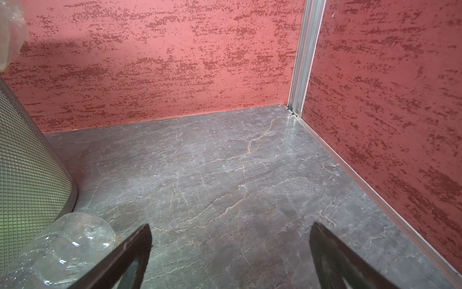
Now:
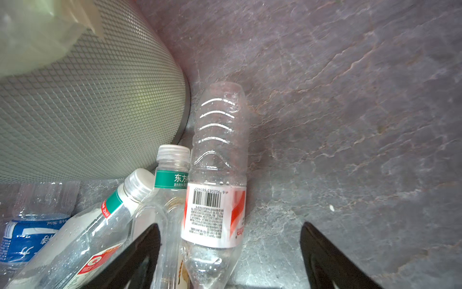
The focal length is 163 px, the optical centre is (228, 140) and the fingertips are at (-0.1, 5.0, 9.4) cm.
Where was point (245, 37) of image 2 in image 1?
[151, 173]
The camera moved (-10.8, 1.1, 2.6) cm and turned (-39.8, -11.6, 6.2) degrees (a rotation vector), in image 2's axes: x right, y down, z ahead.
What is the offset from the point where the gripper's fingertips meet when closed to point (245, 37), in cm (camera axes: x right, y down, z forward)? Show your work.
In image 1: (151, 173)
Lens distortion: small
Corrected for the turn = (151, 173) rotated by (39.8, 11.6, -6.2) degrees = (182, 61)
Shift in x = 182 - 245 = -63 px
Pixels from centre = 182 - 228 = -46 px
Depth = (focal length * move right - pixels from centre * move ahead) / shift = (163 * (-10.8) - (-46) * 2.6) / (-63) = (-1760.4 - (-119.6)) / (-63) = -1640.8 / (-63) = 26.0 cm
Right of the camera ~ 2.8 cm
Down from the camera ~ -15.3 cm
Offset = (right, down, depth) - fingertips = (2.8, -15.3, 26.0) - (-0.1, 5.0, 9.4) = (2.9, -20.3, 16.6) cm
If I closed now, would that point be between the fingertips? no
